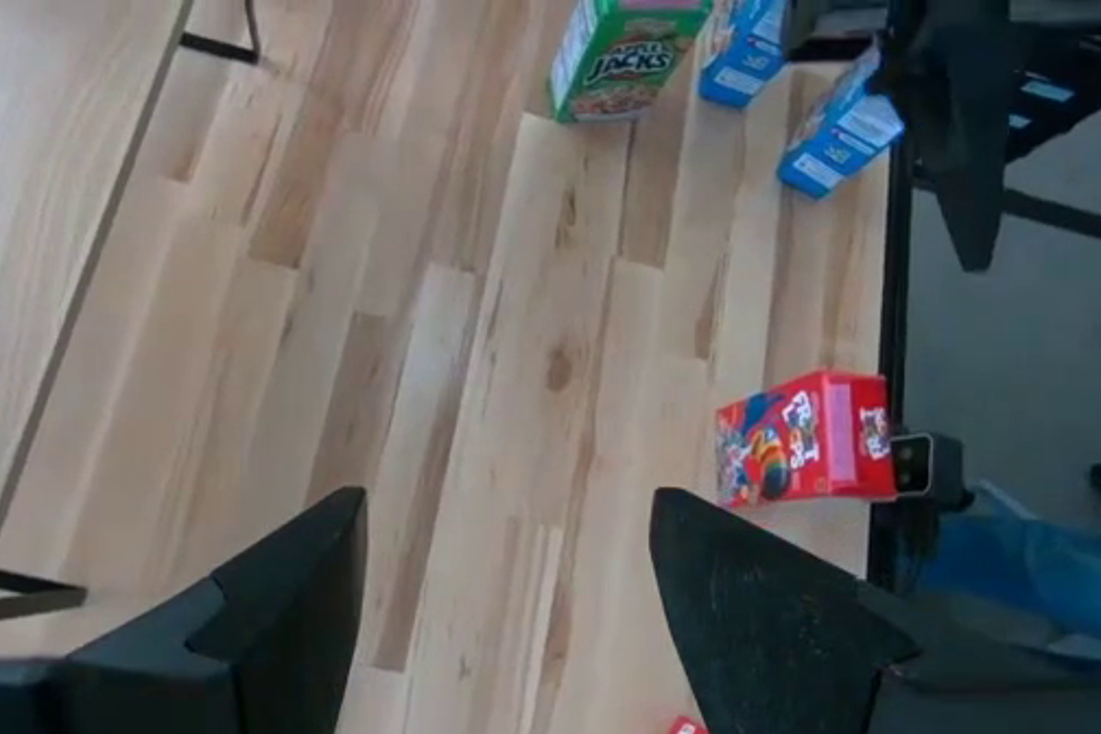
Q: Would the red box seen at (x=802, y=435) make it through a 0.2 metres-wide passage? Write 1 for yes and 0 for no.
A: 1
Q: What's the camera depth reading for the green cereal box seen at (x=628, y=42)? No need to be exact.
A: approx. 0.48 metres
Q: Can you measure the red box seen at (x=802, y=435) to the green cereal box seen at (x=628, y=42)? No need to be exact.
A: approx. 0.28 metres
